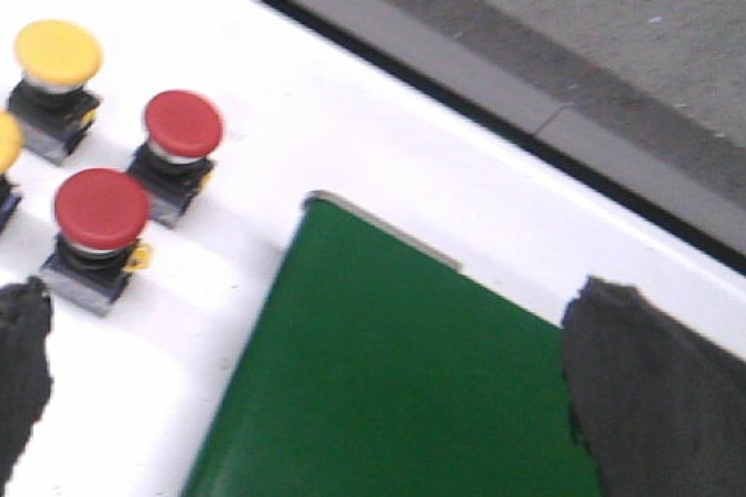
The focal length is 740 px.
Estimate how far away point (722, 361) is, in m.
0.077
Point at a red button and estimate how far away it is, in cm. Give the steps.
Location: (99, 203)
Edges: (55, 209), (149, 209)
Apparent span = 149 - 55 = 94 px
True span ≈ 3.7 cm
Depth = focal length × true span / apparent span = 740 × 3.7 / 94 = 29.1 cm
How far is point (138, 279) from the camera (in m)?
0.370
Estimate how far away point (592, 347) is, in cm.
10.0
